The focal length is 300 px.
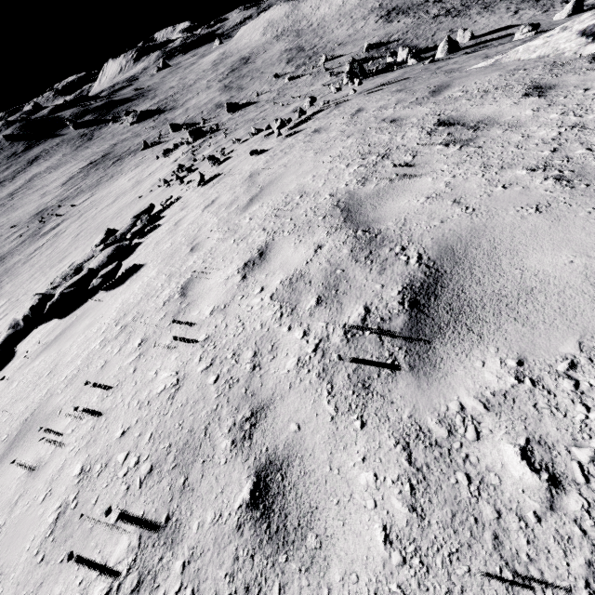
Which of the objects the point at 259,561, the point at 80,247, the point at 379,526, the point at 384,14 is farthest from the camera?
the point at 384,14

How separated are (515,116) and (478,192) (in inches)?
69.4

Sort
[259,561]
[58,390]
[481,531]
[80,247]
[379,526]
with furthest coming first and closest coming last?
1. [80,247]
2. [58,390]
3. [259,561]
4. [379,526]
5. [481,531]

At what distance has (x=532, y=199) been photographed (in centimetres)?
216

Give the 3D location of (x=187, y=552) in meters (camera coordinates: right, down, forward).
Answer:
(-0.51, 1.19, 1.38)

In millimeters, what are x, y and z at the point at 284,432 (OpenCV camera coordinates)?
(-68, 736, 1618)

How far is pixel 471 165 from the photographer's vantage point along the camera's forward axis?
9.52ft

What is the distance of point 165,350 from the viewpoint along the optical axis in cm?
275

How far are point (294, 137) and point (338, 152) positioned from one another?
3817mm

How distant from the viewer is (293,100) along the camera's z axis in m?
28.9

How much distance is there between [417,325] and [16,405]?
15.6ft

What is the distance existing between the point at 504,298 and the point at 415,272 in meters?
0.58

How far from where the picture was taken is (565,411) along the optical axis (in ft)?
3.85

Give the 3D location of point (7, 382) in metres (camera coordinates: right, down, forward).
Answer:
(-4.51, 1.32, 4.63)

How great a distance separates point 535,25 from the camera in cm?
929

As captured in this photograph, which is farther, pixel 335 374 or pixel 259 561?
pixel 335 374

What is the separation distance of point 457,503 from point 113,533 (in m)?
1.75

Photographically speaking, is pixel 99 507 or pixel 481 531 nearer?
pixel 481 531

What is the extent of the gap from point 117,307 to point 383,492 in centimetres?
467

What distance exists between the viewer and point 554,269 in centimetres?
165

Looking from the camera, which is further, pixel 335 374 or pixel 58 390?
pixel 58 390

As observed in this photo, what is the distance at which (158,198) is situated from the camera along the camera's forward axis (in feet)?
49.2

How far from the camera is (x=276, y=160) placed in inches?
265
